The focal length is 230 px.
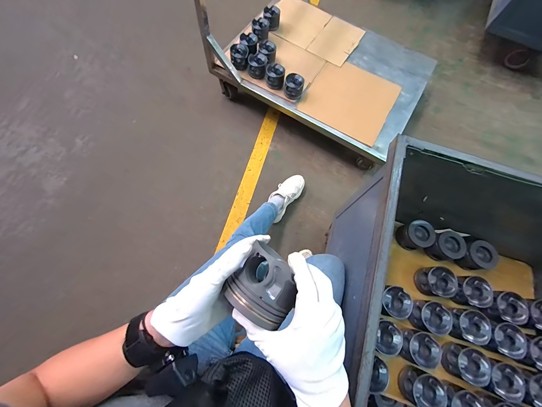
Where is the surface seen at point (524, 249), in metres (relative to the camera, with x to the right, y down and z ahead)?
(0.869, 0.158, 0.793)

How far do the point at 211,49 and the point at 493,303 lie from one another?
56.61 inches

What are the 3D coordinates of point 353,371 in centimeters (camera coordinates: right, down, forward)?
(12.9, 26.4, 36.5)

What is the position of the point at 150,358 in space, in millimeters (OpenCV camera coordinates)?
(-140, 180, 270)

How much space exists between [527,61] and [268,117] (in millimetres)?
1574

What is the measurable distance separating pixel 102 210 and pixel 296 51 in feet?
4.143

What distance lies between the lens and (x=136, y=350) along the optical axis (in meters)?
0.266

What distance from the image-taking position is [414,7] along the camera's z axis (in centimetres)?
170.6

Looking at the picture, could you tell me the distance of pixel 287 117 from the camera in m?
1.257

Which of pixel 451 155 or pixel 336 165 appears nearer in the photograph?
pixel 451 155

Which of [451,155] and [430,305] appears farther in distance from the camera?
[430,305]

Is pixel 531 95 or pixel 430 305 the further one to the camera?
pixel 531 95

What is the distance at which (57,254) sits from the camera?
1.042 metres

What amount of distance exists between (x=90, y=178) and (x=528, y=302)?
69.40 inches

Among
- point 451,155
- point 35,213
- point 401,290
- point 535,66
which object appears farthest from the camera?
point 535,66

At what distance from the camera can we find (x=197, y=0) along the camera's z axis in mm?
906

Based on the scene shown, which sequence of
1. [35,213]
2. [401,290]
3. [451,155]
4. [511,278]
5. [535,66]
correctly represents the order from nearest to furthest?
[451,155]
[401,290]
[511,278]
[35,213]
[535,66]

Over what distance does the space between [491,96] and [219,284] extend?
1.809 meters

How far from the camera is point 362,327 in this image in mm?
384

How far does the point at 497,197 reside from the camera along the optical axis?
0.824m

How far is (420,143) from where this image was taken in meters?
0.495

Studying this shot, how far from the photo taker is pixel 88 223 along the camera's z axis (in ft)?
3.603

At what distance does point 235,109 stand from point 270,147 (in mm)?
299
